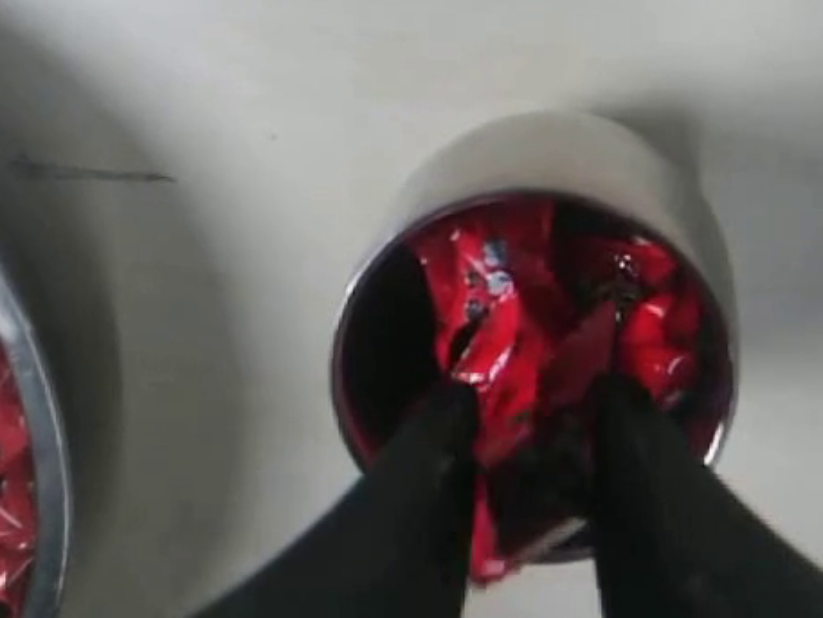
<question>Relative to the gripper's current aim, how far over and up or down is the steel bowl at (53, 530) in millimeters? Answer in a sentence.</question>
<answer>The horizontal and vertical correction to target the steel bowl at (53, 530) is 112 mm to the left and 72 mm down.</answer>
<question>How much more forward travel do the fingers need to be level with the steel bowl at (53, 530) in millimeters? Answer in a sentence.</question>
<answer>The approach depth from the fingertips to the steel bowl at (53, 530) is about 69 mm.</answer>
